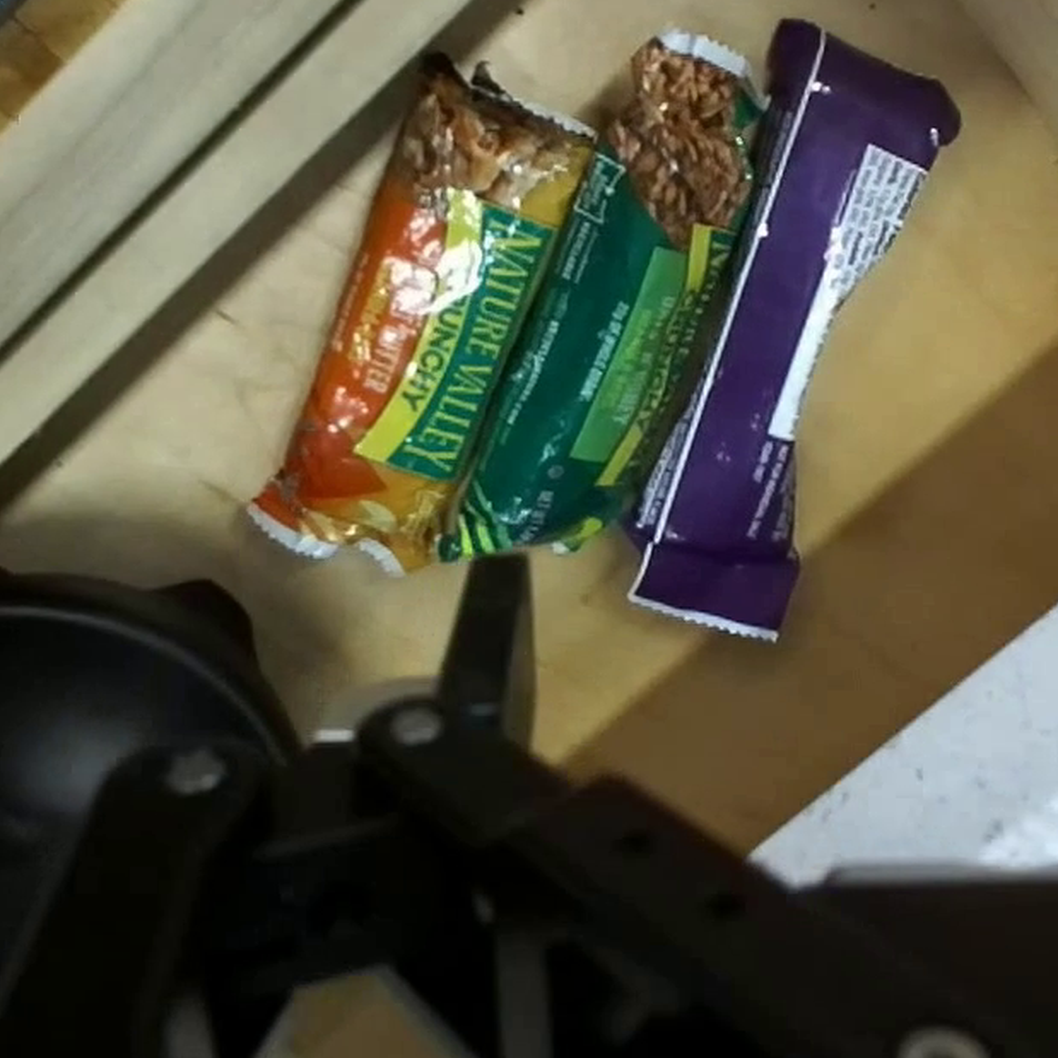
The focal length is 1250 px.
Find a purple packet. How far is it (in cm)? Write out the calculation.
Pixel: (862, 122)
Opposite edges: (709, 624), (873, 58)
Size in the image = sqrt((873 - 709)^2 + (624 - 58)^2) = 589 px
Actual size: about 14.3 cm
Depth = focal length * actual size / size in the image = 1250 * 14.3 / 589 = 30.3 cm
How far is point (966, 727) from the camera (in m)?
0.218
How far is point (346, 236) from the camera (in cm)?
29.9
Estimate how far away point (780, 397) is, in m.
0.298
